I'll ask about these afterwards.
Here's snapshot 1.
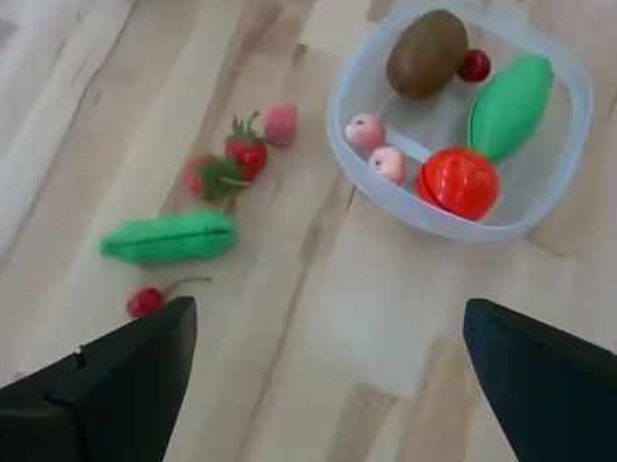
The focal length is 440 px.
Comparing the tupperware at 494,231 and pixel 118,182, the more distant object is pixel 118,182.
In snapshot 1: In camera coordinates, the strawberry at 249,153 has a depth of 31.3 centimeters.
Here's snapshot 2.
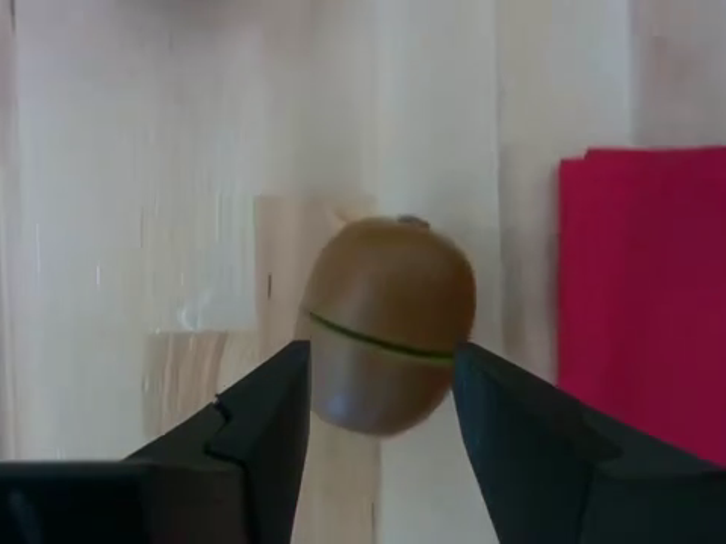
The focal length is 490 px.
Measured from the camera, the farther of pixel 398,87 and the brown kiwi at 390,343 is pixel 398,87.
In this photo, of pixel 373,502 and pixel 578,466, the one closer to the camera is pixel 578,466.
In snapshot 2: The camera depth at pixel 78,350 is 17.2 centimeters.
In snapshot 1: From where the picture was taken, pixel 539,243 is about 33.6 centimeters away.
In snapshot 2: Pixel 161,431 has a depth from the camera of 17.3 centimeters.
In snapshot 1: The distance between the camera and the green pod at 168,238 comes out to 29.5 centimeters.
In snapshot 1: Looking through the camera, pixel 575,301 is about 32.6 centimeters away.
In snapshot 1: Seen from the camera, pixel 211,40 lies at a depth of 36.2 centimeters.
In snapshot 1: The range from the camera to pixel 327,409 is 29.9 centimeters.
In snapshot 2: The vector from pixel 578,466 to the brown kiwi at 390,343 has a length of 6.9 centimeters.
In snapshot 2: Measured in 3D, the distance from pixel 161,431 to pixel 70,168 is 10.1 centimeters.
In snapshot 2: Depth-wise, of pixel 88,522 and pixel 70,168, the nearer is pixel 88,522.
